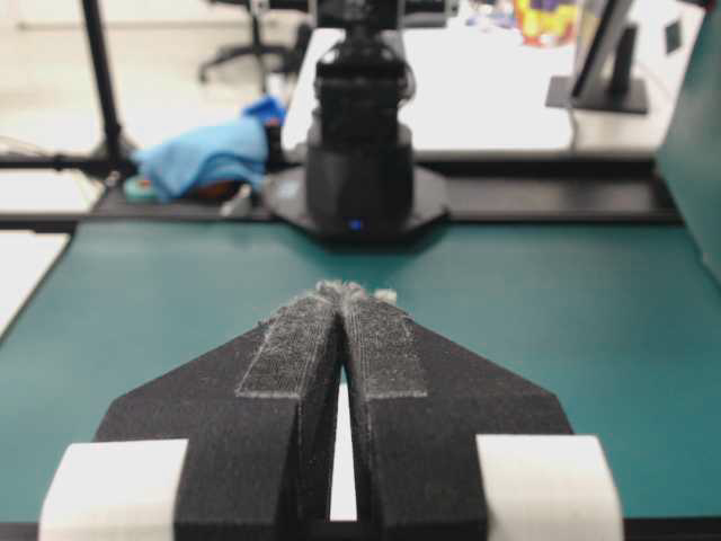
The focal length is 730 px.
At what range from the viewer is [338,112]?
2.402 feet

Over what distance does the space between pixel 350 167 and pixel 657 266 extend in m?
0.332

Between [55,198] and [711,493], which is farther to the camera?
[55,198]

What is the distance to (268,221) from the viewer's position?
83.0cm

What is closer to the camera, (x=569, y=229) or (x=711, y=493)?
(x=711, y=493)

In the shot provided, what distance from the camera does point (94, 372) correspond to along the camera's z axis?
591 mm

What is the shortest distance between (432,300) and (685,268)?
0.276 metres

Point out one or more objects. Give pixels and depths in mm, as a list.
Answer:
- blue cloth (207, 151): 871 mm

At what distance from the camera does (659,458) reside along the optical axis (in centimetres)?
52.1

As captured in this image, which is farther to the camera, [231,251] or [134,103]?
[134,103]

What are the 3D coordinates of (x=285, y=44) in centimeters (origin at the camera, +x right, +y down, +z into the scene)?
(-37.0, -124.5, 386.4)

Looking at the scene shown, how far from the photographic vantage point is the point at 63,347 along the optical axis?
0.619m

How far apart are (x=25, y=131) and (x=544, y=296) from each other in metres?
2.879

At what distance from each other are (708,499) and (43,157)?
84.0 cm

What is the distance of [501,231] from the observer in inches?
32.26

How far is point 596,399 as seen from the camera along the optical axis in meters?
0.575

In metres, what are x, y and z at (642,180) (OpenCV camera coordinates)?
(0.364, -0.127, 0.931)

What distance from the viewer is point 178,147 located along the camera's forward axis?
88.0 cm
